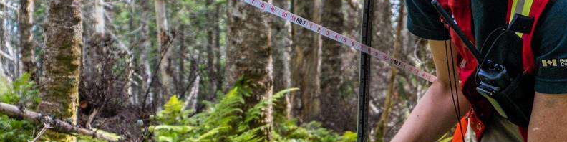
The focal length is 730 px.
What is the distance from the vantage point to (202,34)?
1446 inches

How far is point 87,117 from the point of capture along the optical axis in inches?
330

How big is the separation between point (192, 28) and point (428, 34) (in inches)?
1377

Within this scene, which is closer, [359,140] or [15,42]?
[359,140]

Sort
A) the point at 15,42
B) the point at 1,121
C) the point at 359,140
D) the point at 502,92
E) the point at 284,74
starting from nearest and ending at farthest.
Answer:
the point at 502,92 → the point at 359,140 → the point at 1,121 → the point at 284,74 → the point at 15,42

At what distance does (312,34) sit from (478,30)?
10.2 meters

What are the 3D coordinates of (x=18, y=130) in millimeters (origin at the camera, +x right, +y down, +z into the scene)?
(-2571, 590, 6830)

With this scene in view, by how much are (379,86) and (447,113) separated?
18.7m

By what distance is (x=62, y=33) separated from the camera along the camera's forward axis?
6.65 m

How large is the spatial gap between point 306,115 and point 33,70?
467 cm

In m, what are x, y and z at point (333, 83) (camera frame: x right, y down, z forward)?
(0.84, 0.22, 13.47)

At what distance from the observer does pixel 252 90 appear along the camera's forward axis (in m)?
8.52

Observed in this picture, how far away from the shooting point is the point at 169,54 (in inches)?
723

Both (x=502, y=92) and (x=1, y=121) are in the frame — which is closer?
(x=502, y=92)

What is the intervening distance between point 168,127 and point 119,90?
3146mm

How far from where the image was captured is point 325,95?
1337 centimetres

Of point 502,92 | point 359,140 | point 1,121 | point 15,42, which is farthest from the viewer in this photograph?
point 15,42

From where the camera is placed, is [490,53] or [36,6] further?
[36,6]

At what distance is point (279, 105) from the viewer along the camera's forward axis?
33.9ft

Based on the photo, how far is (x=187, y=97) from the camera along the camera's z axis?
12.1 meters

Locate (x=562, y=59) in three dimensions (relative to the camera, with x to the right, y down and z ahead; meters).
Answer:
(0.68, -0.03, 1.98)

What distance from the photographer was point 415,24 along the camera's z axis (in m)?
2.62

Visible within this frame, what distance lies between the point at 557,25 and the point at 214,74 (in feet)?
39.2
